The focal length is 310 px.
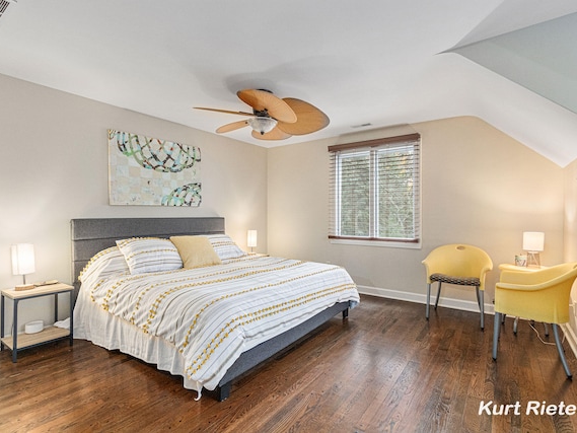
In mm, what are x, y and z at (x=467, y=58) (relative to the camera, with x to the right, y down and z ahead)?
(1375, -1208, 2283)

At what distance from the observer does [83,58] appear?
2.59m

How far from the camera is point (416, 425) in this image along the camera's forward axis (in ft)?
5.97

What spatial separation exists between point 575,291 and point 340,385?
2.46 m

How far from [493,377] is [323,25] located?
287 centimetres

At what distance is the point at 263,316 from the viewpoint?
2.36m

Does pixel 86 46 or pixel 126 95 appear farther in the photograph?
pixel 126 95

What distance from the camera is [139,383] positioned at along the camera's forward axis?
2.33 metres

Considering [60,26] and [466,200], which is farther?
[466,200]

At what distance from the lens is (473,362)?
254cm

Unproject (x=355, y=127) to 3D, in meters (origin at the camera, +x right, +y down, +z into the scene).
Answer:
(1.00, -1.31, 4.48)

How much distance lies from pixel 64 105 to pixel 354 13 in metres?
3.13

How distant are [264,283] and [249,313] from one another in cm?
51

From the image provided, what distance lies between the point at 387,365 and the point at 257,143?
4194mm

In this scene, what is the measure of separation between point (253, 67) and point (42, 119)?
2.25 metres

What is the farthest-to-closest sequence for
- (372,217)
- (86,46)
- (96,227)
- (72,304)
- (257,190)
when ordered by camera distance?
(257,190) > (372,217) > (96,227) > (72,304) > (86,46)

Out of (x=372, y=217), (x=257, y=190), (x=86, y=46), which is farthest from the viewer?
(x=257, y=190)

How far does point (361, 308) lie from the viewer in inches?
160

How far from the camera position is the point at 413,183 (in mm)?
4302

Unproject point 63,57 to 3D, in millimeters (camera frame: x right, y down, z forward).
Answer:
(-1839, -1304, 2592)

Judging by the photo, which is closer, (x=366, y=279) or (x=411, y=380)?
(x=411, y=380)

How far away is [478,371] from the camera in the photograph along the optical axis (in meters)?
2.39

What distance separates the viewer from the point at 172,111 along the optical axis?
3.87 metres
